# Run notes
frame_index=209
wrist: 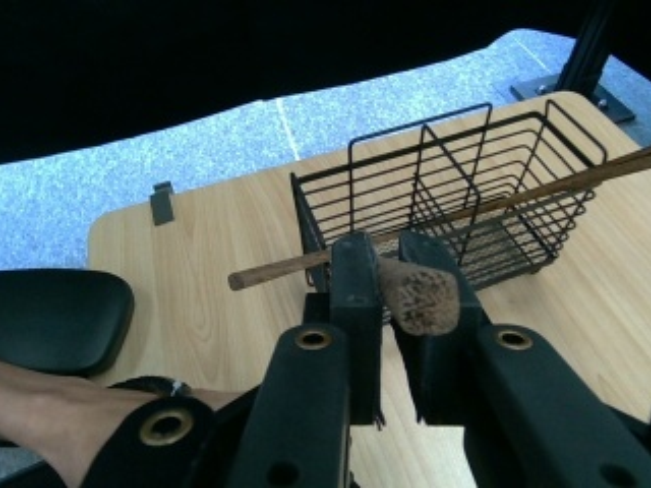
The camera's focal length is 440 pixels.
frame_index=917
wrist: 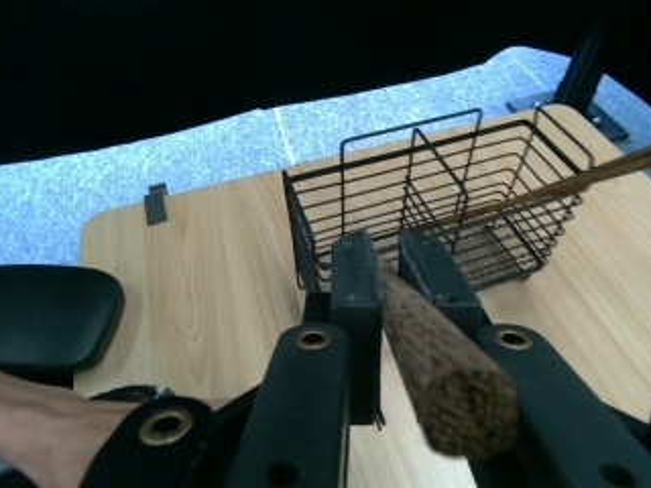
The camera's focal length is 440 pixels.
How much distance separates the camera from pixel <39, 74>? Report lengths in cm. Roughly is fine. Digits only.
105
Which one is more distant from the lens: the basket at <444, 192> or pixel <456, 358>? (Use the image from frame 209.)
basket at <444, 192>
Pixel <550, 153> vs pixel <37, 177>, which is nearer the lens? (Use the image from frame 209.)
pixel <550, 153>
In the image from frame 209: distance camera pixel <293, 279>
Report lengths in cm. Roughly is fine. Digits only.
41
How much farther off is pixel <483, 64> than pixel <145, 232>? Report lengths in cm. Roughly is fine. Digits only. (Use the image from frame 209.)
120
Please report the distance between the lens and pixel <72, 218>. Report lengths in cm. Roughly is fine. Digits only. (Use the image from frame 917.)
134
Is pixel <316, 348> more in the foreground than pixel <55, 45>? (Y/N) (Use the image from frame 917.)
Y
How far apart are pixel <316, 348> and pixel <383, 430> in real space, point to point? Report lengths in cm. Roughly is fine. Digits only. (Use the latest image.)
29
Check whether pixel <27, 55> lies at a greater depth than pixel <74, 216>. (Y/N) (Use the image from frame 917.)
N
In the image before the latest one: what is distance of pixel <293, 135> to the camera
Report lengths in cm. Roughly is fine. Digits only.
148
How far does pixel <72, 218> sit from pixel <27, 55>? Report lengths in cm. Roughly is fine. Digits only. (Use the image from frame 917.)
49
